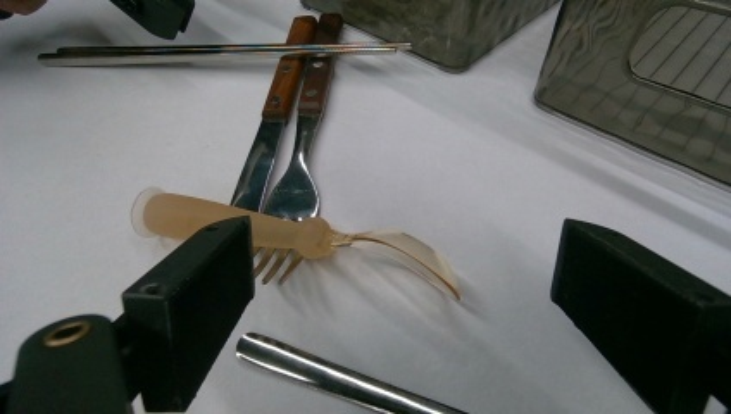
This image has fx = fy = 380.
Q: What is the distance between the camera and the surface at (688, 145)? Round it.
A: 15cm
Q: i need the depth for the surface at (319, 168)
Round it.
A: 18cm
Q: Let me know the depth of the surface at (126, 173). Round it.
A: 18cm
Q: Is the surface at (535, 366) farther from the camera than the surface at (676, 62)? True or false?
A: false
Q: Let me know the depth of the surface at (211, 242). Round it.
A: 8cm
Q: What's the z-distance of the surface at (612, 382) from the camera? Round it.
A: 11cm
